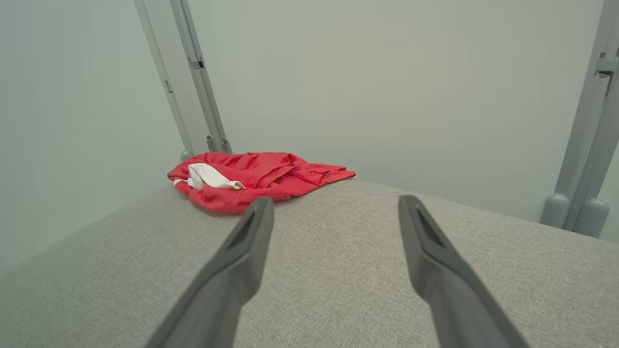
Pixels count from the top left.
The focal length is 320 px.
**Question:** Going by depth from the camera, is pixel <76, 342> the nearer one relative to pixel <600, 212>? Return a boolean.
**Answer:** true

**Question:** Can you tell if pixel <128, 234> is closer to the camera than pixel <589, 207>? Return a boolean.
**Answer:** true

**Question:** Find the depth of pixel <616, 130>. Measure in cm. Roughly is fine.
**Answer:** about 47 centimetres

